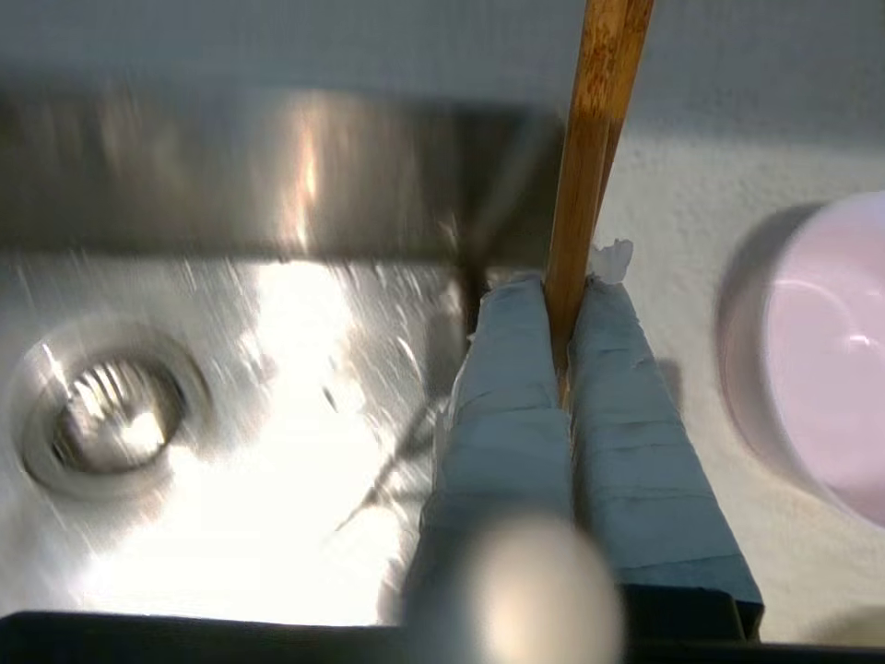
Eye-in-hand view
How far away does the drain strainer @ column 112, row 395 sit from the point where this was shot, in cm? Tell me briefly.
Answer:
From the viewpoint of this photo, the drain strainer @ column 112, row 395 is 40.2 centimetres away.
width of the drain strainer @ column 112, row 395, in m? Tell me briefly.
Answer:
The real width of the drain strainer @ column 112, row 395 is roughly 0.122 metres.
